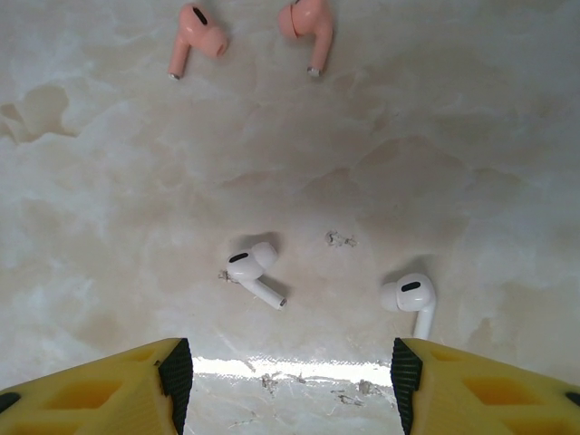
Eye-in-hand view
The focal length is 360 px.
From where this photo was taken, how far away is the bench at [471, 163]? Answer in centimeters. 14.7cm.
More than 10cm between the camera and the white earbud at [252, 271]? Yes.
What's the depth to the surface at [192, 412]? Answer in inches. 7.0in.
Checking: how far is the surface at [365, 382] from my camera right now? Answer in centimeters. 16.3cm.
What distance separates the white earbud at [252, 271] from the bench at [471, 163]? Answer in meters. 0.103m.
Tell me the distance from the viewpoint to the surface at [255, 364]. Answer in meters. 0.171m.
